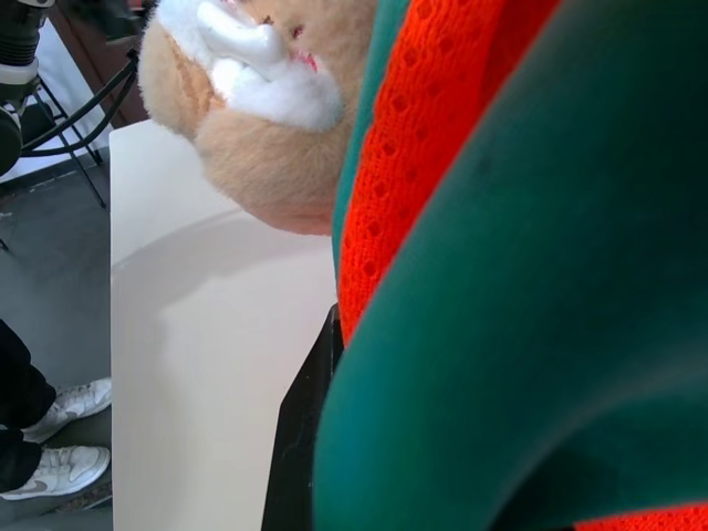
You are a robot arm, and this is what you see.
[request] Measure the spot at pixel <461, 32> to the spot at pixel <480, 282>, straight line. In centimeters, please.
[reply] 3.7 centimeters
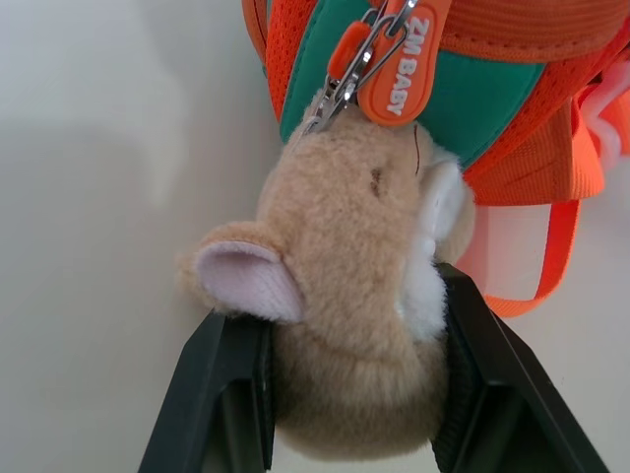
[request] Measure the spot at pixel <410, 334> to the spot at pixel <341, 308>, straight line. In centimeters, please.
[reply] 1.3 centimeters
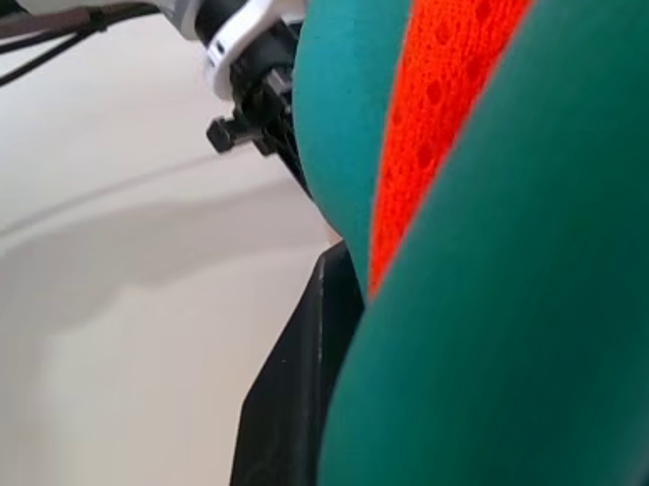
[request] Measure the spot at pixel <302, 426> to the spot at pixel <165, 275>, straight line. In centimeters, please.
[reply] 32.3 centimeters
